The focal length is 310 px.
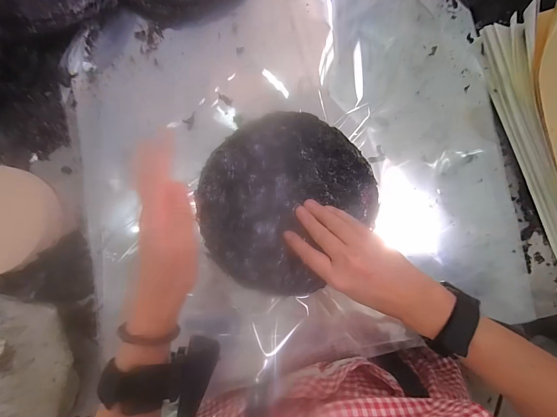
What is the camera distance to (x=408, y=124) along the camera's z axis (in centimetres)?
43.5

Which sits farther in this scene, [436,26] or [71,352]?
[436,26]

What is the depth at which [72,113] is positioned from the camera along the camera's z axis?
0.454 m

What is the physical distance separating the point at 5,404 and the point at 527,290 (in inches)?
25.76

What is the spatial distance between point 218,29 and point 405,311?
45.4cm

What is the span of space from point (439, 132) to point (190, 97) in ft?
1.179

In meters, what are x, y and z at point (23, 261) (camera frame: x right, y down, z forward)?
(-0.316, 0.066, 0.406)

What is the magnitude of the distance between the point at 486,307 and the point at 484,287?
0.080 ft

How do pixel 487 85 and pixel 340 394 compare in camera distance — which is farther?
pixel 487 85

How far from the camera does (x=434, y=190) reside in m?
0.427

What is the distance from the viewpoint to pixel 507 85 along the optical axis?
16.56 inches

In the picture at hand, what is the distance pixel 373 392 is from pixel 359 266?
5.79 inches

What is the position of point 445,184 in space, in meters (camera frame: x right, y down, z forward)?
(0.234, -0.034, 0.426)

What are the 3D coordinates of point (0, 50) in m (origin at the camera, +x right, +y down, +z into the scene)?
(-0.345, -0.197, 0.409)

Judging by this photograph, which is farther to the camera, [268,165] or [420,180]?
[420,180]

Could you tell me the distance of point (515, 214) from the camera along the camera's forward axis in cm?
41.7

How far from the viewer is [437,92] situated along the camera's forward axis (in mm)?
443

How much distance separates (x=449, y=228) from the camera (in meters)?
0.415

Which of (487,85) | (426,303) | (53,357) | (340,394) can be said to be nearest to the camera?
(426,303)

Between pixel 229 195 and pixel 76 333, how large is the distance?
0.837ft

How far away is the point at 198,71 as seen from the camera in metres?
0.459

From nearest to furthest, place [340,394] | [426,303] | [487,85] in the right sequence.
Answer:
[426,303]
[340,394]
[487,85]

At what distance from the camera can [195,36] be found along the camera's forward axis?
0.470m
